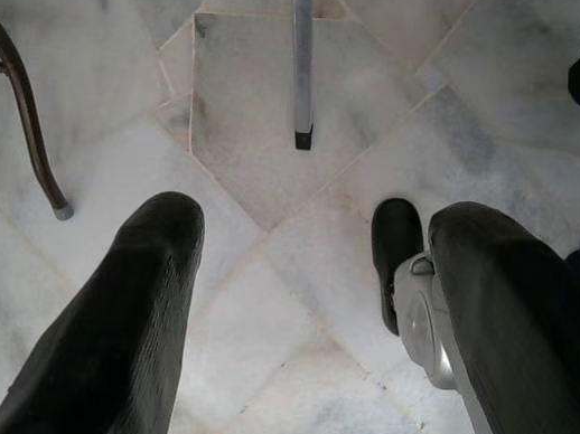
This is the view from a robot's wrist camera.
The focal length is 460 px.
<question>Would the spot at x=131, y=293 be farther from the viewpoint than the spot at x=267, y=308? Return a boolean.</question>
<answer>False</answer>
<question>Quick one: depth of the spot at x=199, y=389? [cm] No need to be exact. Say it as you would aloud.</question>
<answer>Sixty-nine centimetres.</answer>
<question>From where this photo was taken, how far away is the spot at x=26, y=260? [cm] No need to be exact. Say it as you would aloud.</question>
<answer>Seventy-one centimetres.</answer>
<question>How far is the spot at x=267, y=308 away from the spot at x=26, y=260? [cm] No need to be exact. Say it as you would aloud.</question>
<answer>Thirty-nine centimetres.</answer>
